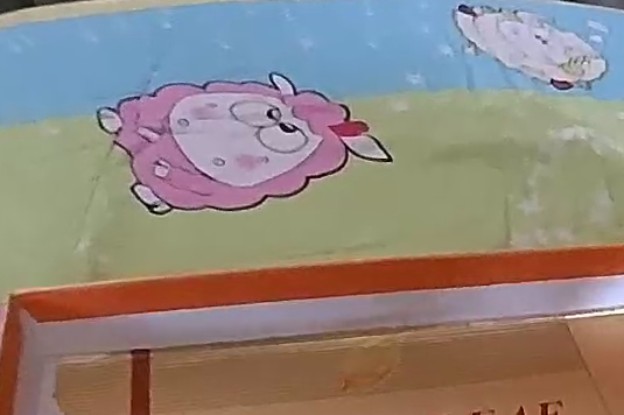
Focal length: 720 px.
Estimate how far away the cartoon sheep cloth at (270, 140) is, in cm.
33.2
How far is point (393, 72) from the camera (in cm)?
36.8
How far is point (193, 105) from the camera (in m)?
0.333
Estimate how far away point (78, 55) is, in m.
0.368
